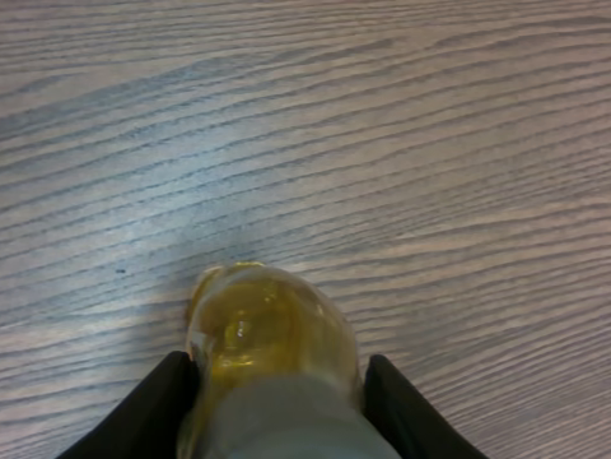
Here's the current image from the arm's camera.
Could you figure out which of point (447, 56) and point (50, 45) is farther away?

point (447, 56)

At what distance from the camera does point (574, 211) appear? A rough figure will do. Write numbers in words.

twenty-nine centimetres

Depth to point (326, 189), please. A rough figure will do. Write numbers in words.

twenty-four centimetres

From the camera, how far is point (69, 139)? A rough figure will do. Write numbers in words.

twenty centimetres

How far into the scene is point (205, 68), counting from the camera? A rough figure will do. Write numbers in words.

twenty-two centimetres

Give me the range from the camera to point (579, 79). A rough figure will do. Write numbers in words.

thirty centimetres

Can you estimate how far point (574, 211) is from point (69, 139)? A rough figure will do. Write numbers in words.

thirty-one centimetres

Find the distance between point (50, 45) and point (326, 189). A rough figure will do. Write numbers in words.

sixteen centimetres

